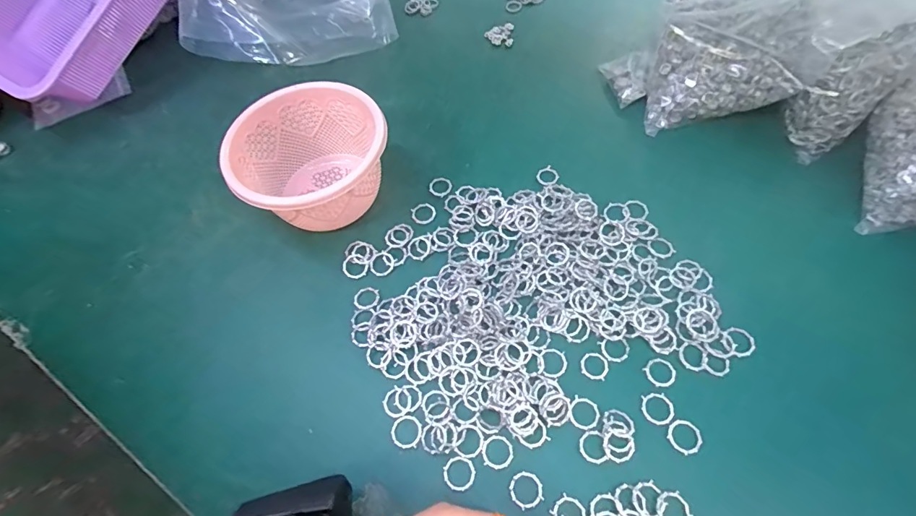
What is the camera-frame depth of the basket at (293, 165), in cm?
43.0
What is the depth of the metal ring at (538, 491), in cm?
31.7
